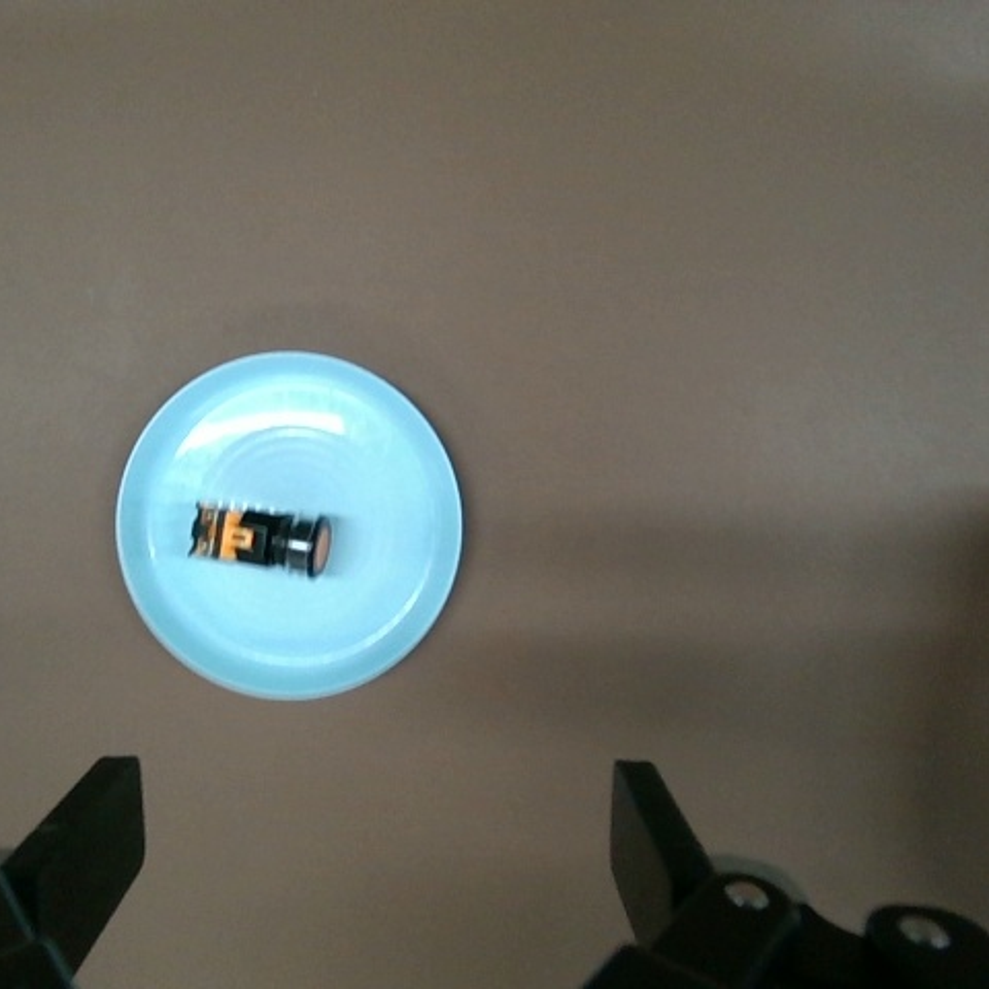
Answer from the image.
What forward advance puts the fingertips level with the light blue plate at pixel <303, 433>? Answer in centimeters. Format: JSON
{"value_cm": 28.5}

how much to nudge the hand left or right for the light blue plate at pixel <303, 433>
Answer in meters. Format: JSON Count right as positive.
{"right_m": -0.058}

